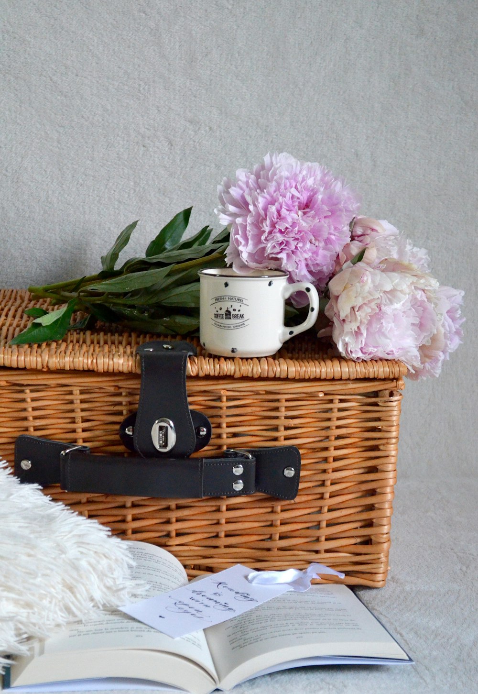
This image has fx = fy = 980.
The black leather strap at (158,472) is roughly 3.3 centimeters across.
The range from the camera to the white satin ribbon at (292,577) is 87.8 centimeters.
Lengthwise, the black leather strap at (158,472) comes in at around 24.5 centimeters.
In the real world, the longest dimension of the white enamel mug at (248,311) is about 10.2 centimeters.
